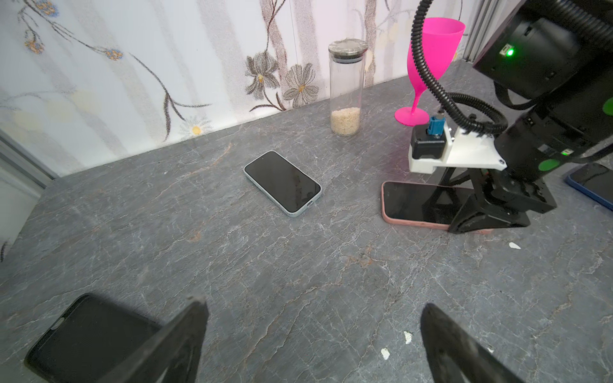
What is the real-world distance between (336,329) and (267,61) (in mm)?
525

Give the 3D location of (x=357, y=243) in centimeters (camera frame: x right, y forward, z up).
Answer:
(6.2, 30.1, -7.2)

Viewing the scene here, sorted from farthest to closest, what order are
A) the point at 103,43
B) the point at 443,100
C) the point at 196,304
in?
the point at 103,43 → the point at 443,100 → the point at 196,304

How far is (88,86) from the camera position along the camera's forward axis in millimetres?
409

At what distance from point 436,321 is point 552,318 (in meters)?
0.27

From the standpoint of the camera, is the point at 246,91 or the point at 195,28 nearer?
the point at 195,28

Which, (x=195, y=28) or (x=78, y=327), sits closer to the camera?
(x=78, y=327)

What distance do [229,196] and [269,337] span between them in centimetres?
22.1

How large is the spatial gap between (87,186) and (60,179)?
79 millimetres

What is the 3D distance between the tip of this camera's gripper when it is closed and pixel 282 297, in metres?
0.19

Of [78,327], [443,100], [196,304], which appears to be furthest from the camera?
[78,327]

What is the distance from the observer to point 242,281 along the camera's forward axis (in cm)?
27.9

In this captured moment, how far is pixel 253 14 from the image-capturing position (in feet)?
1.47

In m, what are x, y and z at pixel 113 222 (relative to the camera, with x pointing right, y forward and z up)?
(-0.336, 0.357, -0.053)

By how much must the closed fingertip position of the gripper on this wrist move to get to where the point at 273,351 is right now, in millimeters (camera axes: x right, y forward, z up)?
(-43, 135, -113)

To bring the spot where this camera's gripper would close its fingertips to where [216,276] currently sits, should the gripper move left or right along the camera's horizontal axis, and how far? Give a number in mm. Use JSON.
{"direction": "left", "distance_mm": 129}

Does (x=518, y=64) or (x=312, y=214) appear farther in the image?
(x=312, y=214)

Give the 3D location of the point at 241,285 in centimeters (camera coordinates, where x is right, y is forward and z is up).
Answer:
(-9.4, 27.7, -11.6)

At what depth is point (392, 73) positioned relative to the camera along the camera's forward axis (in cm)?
66.7

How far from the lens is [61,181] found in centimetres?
43.5

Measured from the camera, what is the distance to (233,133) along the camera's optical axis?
0.50 m

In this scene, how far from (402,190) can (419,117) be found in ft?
0.73

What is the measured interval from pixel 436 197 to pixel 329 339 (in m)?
0.25

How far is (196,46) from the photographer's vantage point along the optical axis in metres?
0.44

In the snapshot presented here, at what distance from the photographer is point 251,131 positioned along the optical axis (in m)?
0.50

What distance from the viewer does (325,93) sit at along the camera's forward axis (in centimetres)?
61.5

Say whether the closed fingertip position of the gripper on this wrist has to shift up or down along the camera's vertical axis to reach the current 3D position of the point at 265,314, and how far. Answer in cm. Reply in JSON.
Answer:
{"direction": "down", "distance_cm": 8.8}
